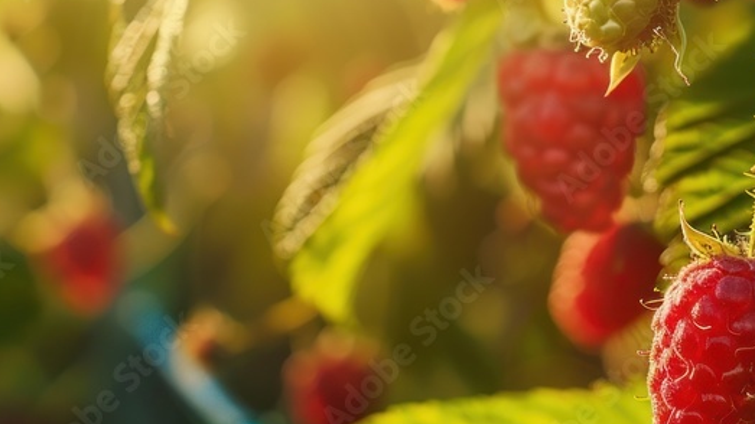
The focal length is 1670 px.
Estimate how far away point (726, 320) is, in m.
0.184
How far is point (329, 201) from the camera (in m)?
0.283
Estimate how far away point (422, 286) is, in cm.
34.2
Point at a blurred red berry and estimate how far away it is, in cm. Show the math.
Position in the image: (570, 133)
Opposite edges: (543, 49), (602, 228)
Size in the image = sqrt((602 - 543)^2 + (228 - 49)^2) = 188 px
True size ≈ 2.6 cm
Depth = focal length * true size / size in the image = 1670 * 2.6 / 188 = 23.1 cm
